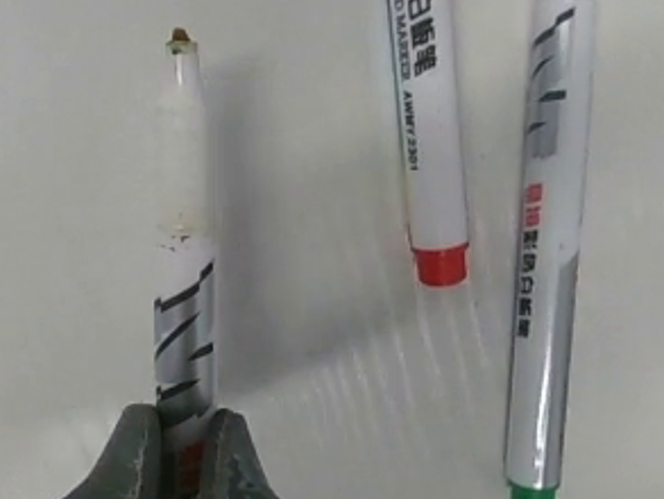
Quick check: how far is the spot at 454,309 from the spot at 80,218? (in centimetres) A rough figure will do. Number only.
7

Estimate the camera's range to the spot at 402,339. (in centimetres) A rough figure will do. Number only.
17

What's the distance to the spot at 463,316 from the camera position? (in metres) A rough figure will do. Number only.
0.17

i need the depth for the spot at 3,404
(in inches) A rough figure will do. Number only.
6

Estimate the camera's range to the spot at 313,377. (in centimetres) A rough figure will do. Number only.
17

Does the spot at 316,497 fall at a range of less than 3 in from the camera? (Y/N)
N

